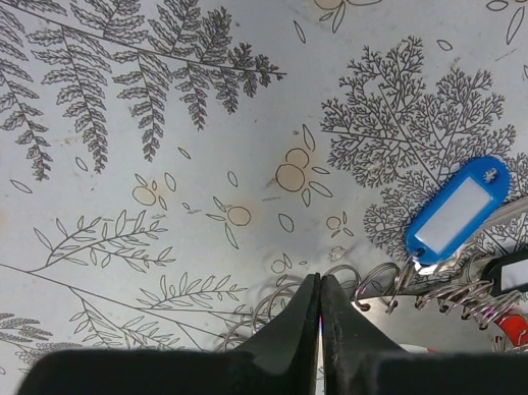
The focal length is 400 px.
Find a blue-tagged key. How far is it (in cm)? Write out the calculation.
Position in the image: (477, 189)
Edge pixels: (412, 257), (503, 163)
Apparent span = sqrt((503 - 412)**2 + (257 - 163)**2) = 131 px
Physical span ~ 4.9 cm
Distance = focal length * physical span / apparent span = 400 * 4.9 / 131 = 15.0 cm
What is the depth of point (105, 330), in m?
0.165
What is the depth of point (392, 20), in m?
0.124
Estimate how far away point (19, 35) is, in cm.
11.5
